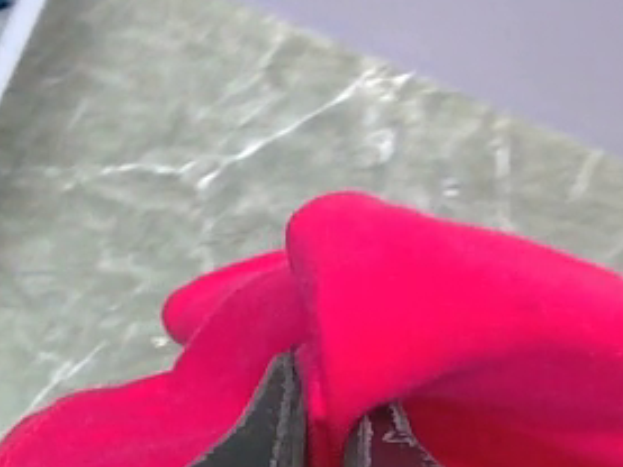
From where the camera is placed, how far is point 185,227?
1.965 ft

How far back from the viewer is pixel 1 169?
0.58 m

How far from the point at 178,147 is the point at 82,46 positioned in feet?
0.32

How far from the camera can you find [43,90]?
1.988ft

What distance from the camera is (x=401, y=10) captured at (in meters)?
0.66

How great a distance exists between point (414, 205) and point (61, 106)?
0.26 metres

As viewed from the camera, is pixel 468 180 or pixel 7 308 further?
pixel 468 180

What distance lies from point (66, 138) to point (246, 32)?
16.2 cm

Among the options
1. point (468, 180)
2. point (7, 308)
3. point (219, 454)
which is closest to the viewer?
point (219, 454)

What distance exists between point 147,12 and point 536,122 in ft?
1.05

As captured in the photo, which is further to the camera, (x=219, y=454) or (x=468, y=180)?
(x=468, y=180)

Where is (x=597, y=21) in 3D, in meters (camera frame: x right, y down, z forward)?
(0.204, -0.151, 0.620)

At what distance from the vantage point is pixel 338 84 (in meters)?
0.68

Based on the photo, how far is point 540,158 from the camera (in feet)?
2.35

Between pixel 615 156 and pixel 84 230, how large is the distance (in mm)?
442

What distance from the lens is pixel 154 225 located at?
59.3 centimetres

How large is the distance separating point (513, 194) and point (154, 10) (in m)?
0.31

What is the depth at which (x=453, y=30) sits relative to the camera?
0.66 metres

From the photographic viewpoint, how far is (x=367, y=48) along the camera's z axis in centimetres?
70.0

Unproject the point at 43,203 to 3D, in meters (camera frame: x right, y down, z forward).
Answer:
(-0.170, -0.019, 0.577)

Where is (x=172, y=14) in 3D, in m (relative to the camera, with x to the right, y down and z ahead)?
(-0.101, -0.160, 0.660)

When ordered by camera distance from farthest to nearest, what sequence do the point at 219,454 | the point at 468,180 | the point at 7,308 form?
the point at 468,180
the point at 7,308
the point at 219,454
